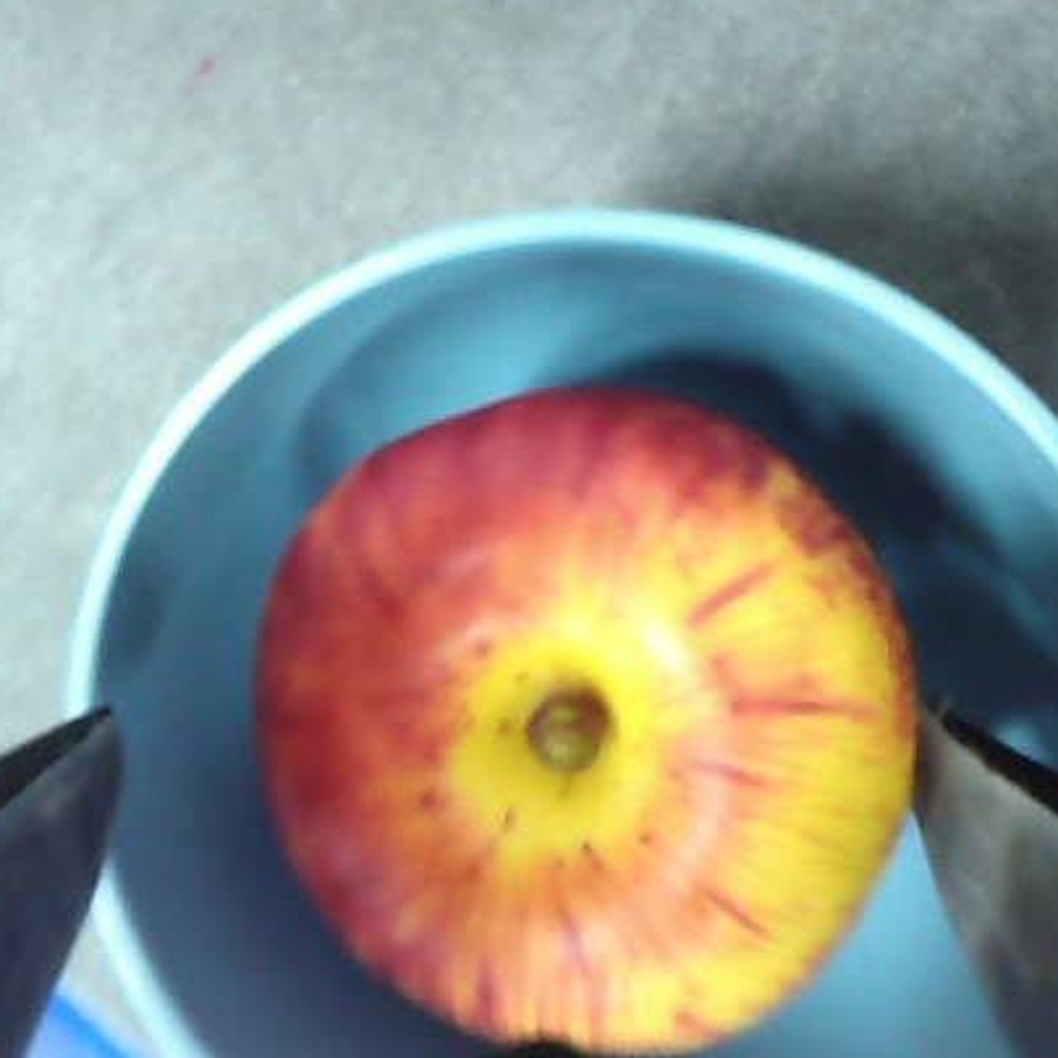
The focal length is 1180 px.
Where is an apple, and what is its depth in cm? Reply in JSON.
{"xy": [587, 676], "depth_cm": 11.7}
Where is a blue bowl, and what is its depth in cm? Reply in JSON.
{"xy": [1040, 616], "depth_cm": 13.3}
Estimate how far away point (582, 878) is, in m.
0.12
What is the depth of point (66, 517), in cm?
20.5
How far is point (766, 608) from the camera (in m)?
0.11
